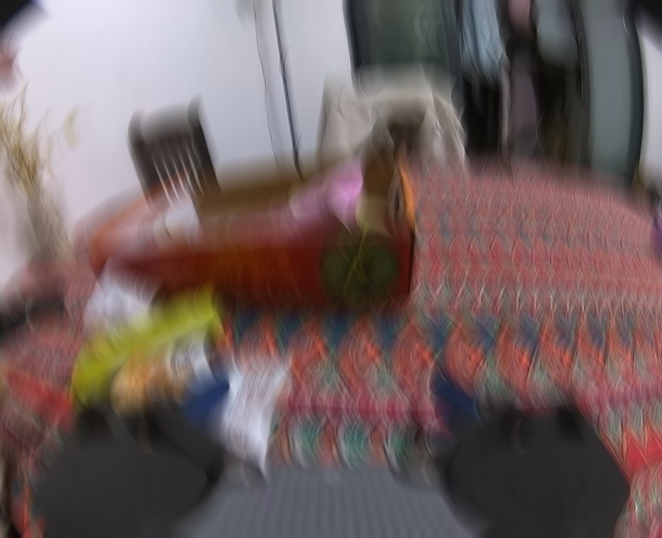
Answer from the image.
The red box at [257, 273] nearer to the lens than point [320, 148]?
yep
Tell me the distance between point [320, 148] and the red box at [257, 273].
Around 107.7 cm, point to point.
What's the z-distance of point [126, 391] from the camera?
15.3 cm or so.
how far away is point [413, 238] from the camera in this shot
About 20.0 cm from the camera.
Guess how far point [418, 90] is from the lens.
Maybe 91.7 cm.
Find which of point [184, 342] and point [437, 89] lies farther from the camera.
Point [437, 89] is deeper.
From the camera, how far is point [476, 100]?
230.8 cm.
